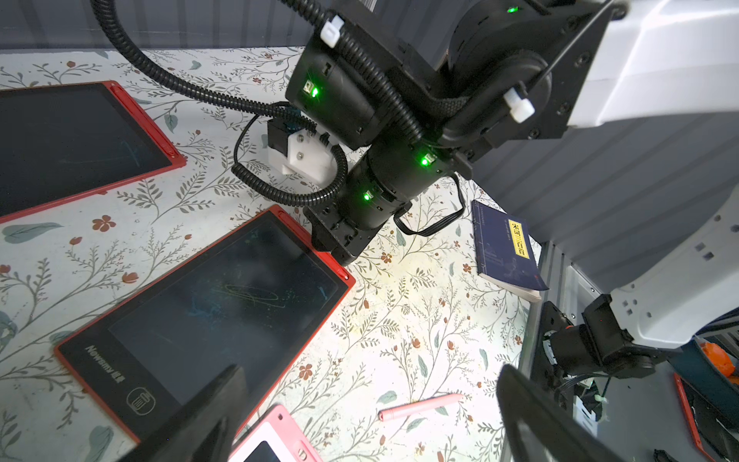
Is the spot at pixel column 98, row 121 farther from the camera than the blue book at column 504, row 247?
No

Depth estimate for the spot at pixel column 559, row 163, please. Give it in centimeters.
57 cm

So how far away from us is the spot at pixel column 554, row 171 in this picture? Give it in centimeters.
58 cm

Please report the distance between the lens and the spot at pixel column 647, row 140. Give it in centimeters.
48 cm

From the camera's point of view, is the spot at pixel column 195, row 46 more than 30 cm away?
Yes

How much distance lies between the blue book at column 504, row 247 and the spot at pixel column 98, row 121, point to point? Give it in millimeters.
635 mm

